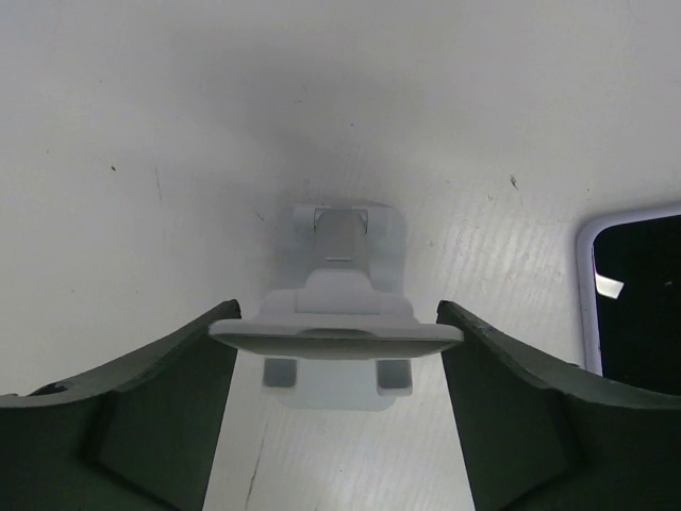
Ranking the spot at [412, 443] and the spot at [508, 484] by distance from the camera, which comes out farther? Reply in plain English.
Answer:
Looks like the spot at [412, 443].
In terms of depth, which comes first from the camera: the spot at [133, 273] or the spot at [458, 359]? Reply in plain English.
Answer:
Pretty sure it's the spot at [458, 359].
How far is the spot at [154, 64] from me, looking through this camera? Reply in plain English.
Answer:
Its depth is about 21 centimetres.
